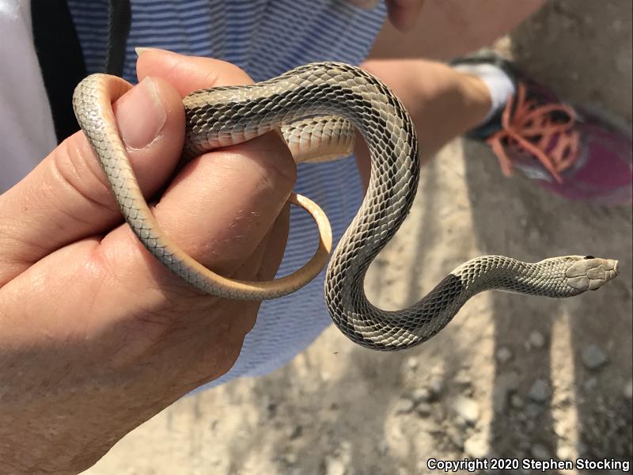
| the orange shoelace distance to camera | 90.4 centimetres |
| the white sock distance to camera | 87.0 centimetres |
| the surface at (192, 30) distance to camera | 53.8 centimetres |
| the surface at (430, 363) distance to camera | 84.2 centimetres |
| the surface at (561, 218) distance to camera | 87.7 centimetres |
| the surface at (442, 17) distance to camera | 72.8 centimetres |
